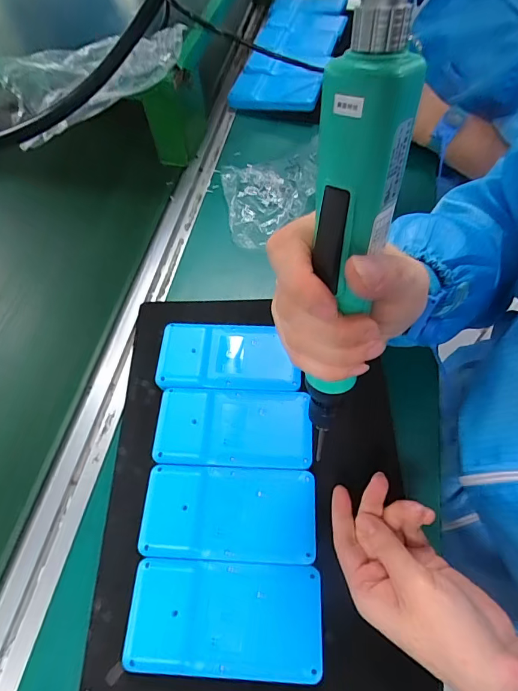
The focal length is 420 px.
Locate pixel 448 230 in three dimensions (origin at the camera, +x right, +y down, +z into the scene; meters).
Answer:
(0.135, -0.082, 0.297)

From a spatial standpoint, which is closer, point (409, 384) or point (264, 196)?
point (409, 384)

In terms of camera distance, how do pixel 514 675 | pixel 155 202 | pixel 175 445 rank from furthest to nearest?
pixel 155 202 > pixel 175 445 > pixel 514 675

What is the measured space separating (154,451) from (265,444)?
0.315ft

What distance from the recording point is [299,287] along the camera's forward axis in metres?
0.175

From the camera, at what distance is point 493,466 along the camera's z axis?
29.2cm

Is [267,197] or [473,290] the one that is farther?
[267,197]

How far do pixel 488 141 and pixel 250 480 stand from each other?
0.511 m

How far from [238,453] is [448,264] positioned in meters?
0.221

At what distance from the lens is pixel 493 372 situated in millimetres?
306

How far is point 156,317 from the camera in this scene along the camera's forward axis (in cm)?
45.0

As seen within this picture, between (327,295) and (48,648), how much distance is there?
1.116 ft

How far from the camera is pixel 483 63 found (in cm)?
49.1

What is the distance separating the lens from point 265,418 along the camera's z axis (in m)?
0.374

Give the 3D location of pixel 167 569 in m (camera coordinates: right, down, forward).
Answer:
(-0.069, 0.168, 0.313)

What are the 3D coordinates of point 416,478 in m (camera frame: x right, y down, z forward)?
(0.141, 0.119, 0.372)

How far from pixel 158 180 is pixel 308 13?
1.487 feet

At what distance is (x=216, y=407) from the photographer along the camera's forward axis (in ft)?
1.243

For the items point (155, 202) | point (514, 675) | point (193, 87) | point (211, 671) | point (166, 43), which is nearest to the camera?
point (514, 675)

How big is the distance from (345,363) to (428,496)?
0.756 ft

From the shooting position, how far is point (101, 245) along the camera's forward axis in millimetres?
682

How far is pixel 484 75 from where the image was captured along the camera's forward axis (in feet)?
1.612

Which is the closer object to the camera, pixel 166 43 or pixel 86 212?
pixel 166 43
